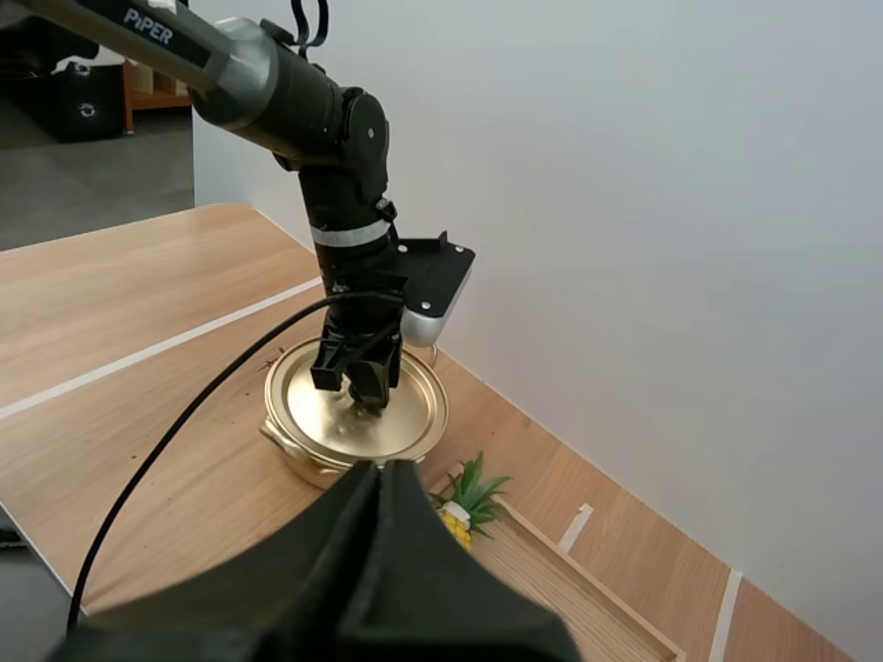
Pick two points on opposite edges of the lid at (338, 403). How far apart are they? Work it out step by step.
True size ≈ 16.7 cm
Edges: (265, 395), (446, 417)
Apparent size = sqrt((446 - 265)^2 + (417 - 395)^2) = 182 px
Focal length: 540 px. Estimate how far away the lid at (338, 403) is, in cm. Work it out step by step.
Distance from the camera = focal length * true size / apparent size = 540 * 16.7 / 182 = 49.5 cm
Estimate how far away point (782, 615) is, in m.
0.547
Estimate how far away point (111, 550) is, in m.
0.406
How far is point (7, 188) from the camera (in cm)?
173.9
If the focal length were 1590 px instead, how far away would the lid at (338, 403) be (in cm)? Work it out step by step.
Distance from the camera = focal length * true size / apparent size = 1590 * 16.7 / 182 = 145.9 cm
